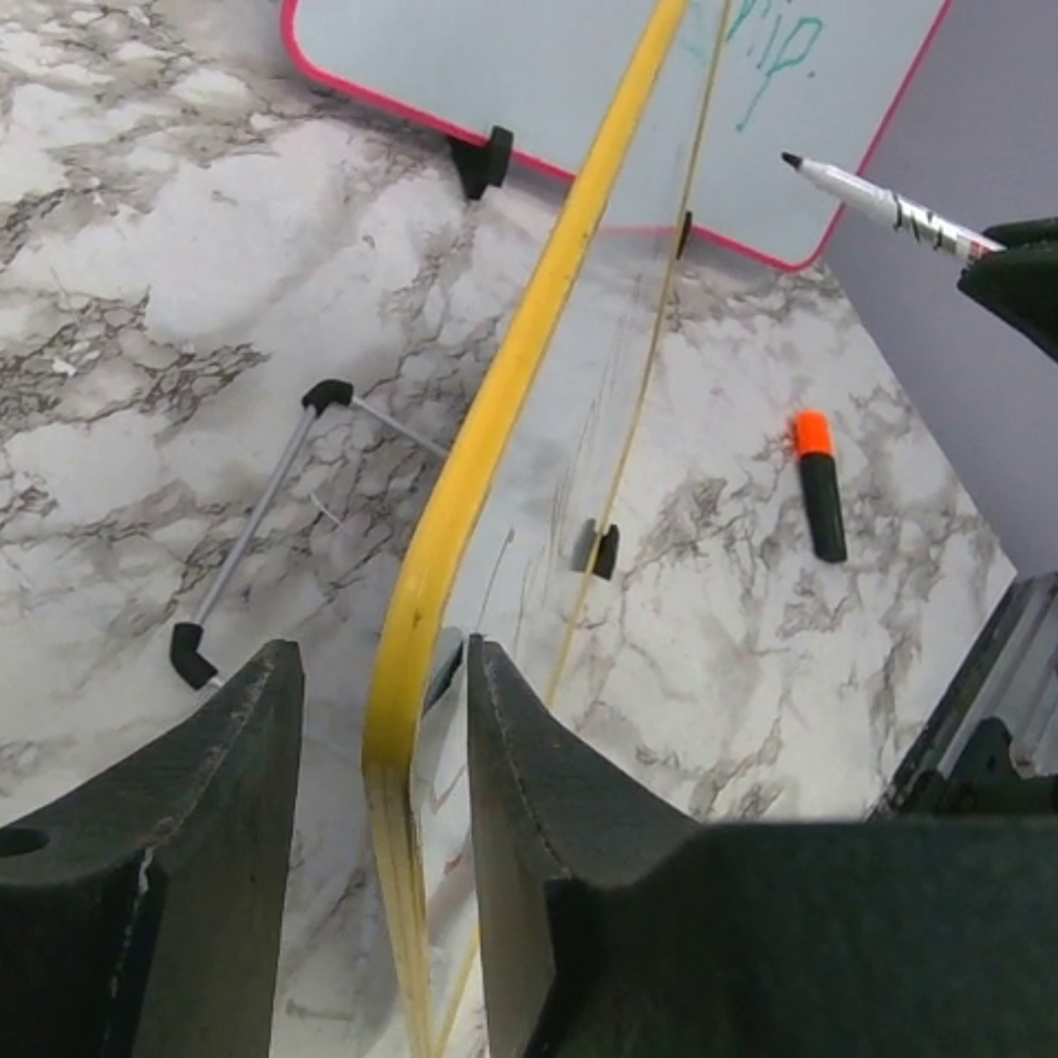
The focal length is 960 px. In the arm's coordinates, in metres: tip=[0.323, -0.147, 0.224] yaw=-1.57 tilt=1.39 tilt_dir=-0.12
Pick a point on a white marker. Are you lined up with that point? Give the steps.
White marker: pixel (862, 197)
Where the gripper would land if lowered straight down: (54, 858)
Offset right in the image ≈ 0.169 m
Offset up in the image ≈ 0.188 m
Image right, in the arm's axes = (cos(yaw), sin(yaw)) = (cos(-1.57), sin(-1.57)) = (0.001, -1.000)
Image up, in the arm's axes = (-sin(yaw), cos(yaw)) = (1.000, 0.001)
Move = offset right * image right + offset up * image up = 0.169 * (0.001, -1.000) + 0.188 * (1.000, 0.001) = (0.188, -0.169) m
Target = tip + move = (0.323, -0.147) + (0.188, -0.169) = (0.511, -0.316) m
Distance to move = sqrt(0.188^2 + (-0.169)^2) = 0.253 m
Lined up (within 0.02 m)? 0.253 >= 0.02, so no
